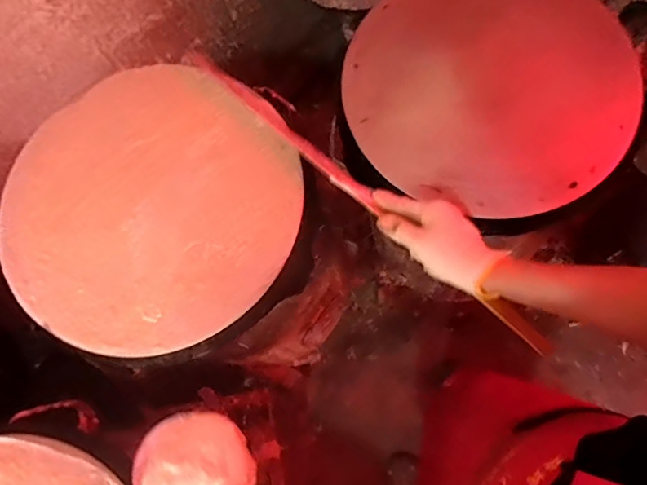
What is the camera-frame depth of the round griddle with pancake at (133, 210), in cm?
58.4
